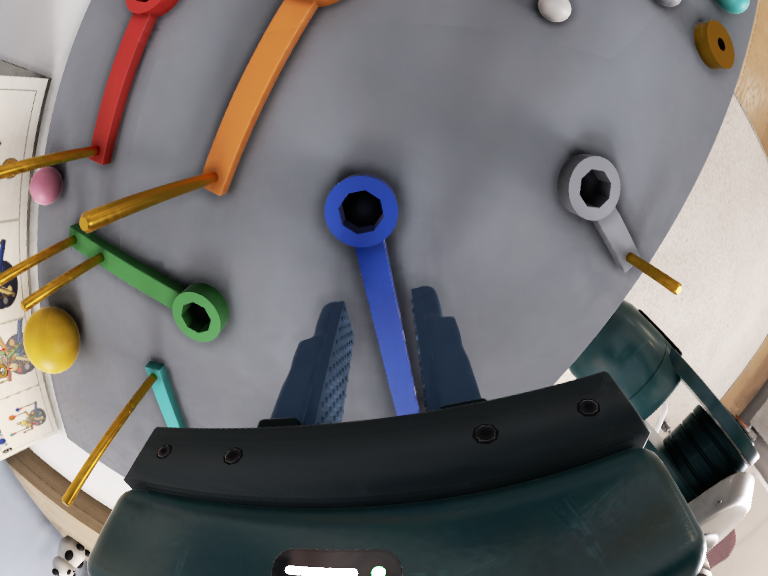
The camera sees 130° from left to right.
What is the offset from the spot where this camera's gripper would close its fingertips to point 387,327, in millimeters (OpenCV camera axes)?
(3, 9, 20)

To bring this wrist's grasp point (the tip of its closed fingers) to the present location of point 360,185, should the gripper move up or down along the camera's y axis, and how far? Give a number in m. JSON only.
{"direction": "up", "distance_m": 0.055}

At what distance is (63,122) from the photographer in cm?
12.5

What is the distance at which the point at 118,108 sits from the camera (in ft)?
0.402

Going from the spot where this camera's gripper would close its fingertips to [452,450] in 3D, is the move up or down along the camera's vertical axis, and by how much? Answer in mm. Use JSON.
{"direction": "down", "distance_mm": 17}

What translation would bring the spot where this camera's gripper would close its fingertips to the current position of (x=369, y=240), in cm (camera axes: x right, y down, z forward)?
(-0.5, -3.3, -0.4)

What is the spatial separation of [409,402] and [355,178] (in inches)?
5.17

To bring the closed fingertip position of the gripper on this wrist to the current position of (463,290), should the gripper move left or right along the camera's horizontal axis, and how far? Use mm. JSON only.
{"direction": "right", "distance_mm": 42}

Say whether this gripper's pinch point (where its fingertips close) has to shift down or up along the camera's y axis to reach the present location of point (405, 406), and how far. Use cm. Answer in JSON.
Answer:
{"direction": "down", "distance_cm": 6.0}

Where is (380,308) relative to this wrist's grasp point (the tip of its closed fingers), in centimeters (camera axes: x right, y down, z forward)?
(-0.1, -0.1, 1.5)

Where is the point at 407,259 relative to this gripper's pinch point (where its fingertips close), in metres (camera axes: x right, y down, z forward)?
(0.013, -0.026, 0.013)

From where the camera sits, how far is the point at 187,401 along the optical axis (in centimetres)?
21.2

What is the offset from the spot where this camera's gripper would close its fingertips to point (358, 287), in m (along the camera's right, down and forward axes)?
(-0.012, -0.012, 0.019)

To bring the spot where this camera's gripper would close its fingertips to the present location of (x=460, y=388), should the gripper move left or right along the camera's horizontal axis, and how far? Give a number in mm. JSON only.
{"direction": "right", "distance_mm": 21}

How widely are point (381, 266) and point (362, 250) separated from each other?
0.039 feet

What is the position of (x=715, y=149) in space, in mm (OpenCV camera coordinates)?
(1128, -471, 680)

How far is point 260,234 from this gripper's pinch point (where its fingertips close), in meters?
0.072

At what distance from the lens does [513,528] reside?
3.6cm

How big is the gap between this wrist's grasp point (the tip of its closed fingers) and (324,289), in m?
0.037
